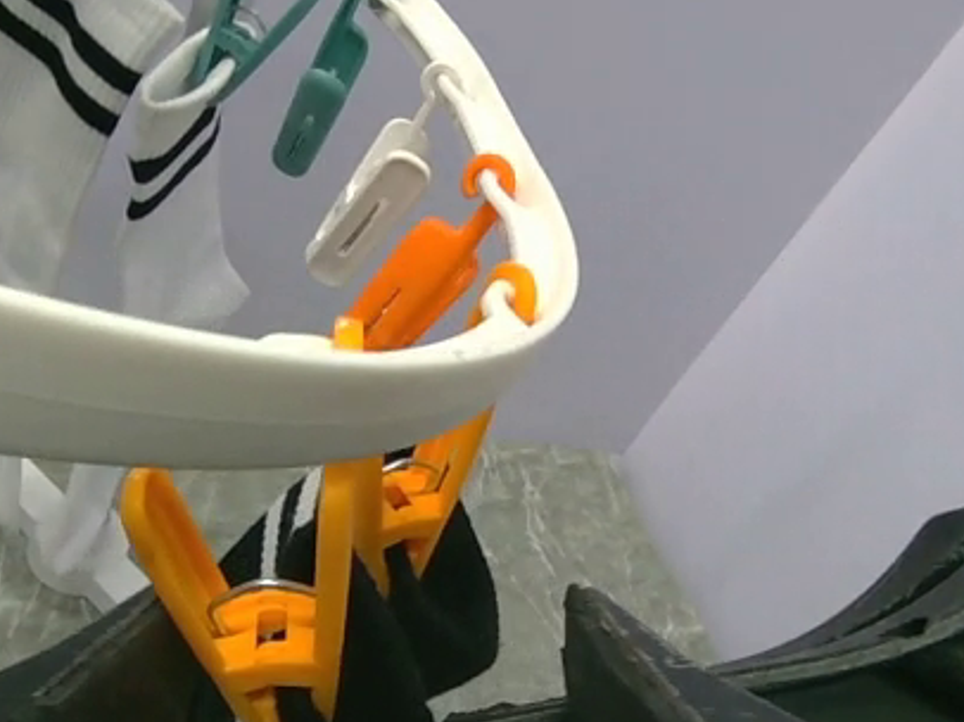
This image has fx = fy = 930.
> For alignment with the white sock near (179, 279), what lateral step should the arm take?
9.5 cm to the left
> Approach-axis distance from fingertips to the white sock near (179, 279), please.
22.9 cm
